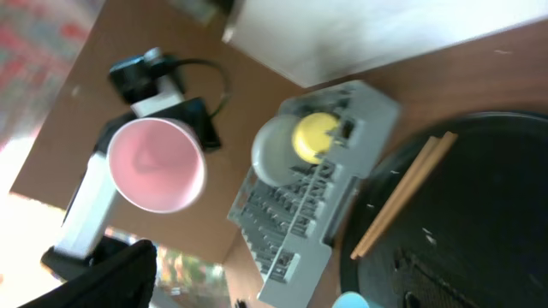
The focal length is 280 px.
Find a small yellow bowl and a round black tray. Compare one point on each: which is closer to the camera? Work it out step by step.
Small yellow bowl: pixel (311, 139), depth ≈ 59.7 cm
Round black tray: pixel (471, 223), depth ≈ 33.1 cm
Compare the depths: 33.1 < 59.7
Answer: round black tray
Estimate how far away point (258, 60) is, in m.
1.017
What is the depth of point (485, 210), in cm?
32.3
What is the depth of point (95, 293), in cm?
6.4
